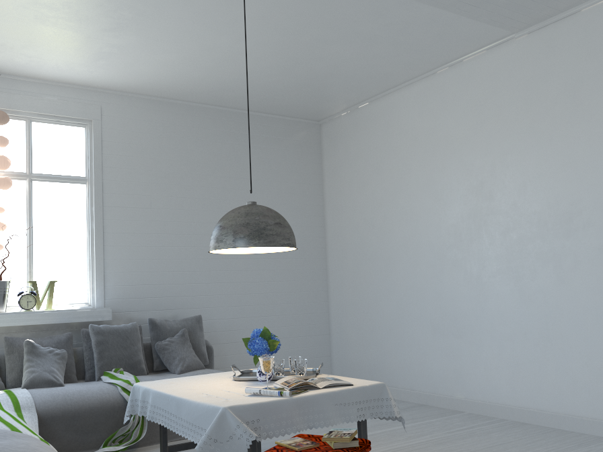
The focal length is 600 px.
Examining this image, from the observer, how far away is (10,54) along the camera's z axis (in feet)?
18.8

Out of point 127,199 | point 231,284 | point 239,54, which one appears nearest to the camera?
point 239,54

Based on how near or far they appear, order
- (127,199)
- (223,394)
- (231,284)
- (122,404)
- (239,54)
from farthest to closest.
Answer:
(231,284) → (127,199) → (239,54) → (122,404) → (223,394)

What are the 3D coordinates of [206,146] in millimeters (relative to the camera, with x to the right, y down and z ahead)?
(-1174, -987, 7425)

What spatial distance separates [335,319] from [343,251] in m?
0.93

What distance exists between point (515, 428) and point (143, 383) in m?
3.36

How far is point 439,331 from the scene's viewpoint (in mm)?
6484

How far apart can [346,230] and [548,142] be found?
301 cm

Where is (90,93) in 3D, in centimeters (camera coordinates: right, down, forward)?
(-236, -148, 669)

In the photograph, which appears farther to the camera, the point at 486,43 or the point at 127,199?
the point at 127,199

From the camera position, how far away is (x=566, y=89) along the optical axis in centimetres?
537

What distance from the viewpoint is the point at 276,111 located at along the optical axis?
789cm

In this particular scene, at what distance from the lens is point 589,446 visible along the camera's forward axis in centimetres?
467

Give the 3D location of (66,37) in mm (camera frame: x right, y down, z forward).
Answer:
(-2114, -1699, 5409)

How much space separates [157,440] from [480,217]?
12.4ft

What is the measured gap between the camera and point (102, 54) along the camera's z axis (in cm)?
581

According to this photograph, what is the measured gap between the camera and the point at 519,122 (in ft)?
18.9

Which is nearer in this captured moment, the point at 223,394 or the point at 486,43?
the point at 223,394

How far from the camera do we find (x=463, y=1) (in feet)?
16.7

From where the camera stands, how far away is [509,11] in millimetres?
5318

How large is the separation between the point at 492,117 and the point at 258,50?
241 centimetres

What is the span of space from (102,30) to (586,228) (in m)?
4.55

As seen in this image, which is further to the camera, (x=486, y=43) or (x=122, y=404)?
(x=486, y=43)
